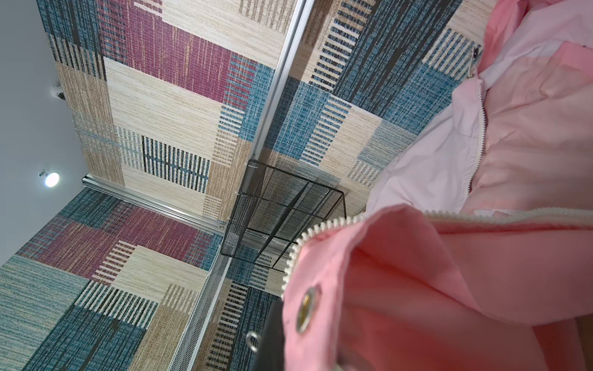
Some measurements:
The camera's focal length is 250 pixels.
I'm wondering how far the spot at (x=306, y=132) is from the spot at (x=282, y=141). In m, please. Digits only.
0.075
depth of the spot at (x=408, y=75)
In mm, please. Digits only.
557
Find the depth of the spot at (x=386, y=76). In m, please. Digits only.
0.566
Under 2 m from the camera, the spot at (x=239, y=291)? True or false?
True.
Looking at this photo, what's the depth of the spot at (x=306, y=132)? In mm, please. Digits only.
689
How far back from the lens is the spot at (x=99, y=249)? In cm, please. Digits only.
80.5
